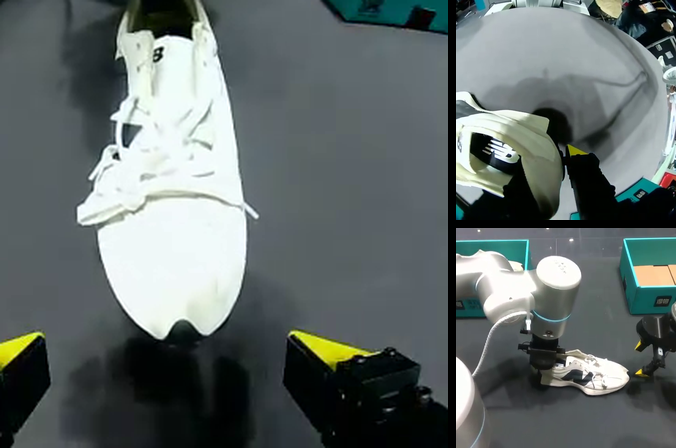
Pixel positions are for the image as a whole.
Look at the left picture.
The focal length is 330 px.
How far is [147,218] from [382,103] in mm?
304

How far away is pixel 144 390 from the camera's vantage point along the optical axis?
215 mm

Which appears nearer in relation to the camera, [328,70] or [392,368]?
[392,368]

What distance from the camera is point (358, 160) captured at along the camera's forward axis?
0.994ft

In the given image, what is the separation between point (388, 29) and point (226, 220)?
440mm

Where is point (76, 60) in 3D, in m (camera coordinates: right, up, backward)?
(-0.163, 0.190, -0.324)

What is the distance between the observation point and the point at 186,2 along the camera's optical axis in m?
0.22

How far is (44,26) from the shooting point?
349 millimetres

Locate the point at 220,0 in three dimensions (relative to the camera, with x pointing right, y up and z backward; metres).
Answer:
(0.007, 0.304, -0.385)

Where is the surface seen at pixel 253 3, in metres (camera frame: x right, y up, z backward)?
(0.052, 0.299, -0.387)

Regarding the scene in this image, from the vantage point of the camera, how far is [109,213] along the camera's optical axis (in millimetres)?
191

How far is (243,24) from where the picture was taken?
36.7 cm

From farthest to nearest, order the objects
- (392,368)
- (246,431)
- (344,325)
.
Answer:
(344,325) → (246,431) → (392,368)

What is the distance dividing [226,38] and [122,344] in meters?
0.34

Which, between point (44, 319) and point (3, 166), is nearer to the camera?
point (44, 319)

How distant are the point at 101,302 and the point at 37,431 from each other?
4.76 inches

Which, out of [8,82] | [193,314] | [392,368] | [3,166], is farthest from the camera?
[8,82]

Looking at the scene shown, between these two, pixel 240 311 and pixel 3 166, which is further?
pixel 3 166

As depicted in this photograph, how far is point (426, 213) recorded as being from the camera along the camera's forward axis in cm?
28.9

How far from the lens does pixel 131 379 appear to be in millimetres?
217

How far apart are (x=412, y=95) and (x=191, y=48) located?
298 mm

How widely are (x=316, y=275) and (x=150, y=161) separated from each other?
0.16 m

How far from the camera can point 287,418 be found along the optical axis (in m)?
0.22
